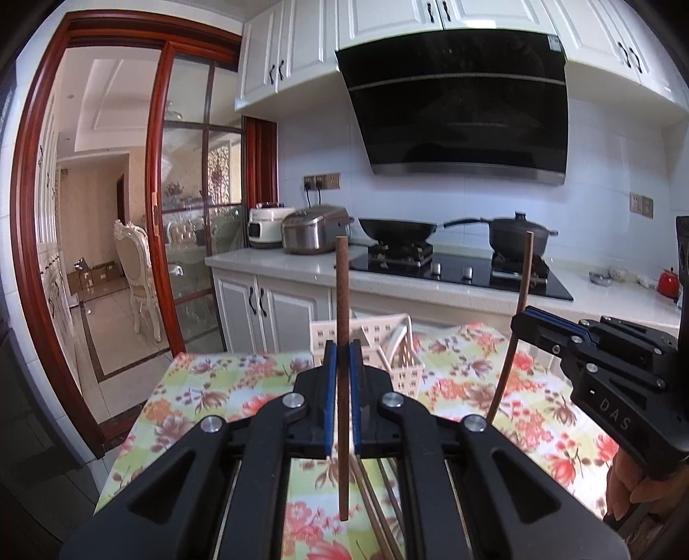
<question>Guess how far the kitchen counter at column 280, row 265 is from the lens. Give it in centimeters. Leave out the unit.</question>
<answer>101.8</answer>
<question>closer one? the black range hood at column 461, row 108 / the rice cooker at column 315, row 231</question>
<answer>black range hood</answer>
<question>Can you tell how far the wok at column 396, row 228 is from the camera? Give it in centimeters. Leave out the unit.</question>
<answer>90.1</answer>
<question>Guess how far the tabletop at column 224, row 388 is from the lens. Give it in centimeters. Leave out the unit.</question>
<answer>43.7</answer>
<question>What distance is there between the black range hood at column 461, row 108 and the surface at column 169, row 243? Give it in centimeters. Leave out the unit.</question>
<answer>151.5</answer>
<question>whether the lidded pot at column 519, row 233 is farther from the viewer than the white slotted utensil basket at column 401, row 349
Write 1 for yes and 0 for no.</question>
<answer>1</answer>
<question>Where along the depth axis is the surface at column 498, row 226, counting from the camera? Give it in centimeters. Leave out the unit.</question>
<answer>76.5</answer>
